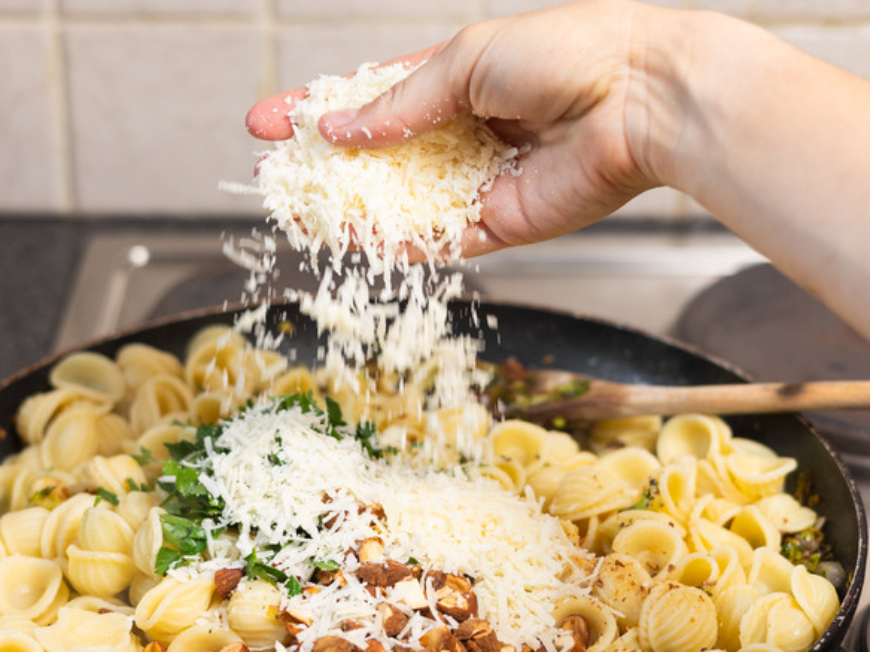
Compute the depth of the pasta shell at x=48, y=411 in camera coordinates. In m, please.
0.464 m
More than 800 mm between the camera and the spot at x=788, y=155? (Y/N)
N
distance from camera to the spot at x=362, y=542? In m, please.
0.404 m
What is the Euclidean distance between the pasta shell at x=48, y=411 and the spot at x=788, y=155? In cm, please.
23.0 cm
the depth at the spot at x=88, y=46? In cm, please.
61.3 cm
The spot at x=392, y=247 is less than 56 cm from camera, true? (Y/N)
Y
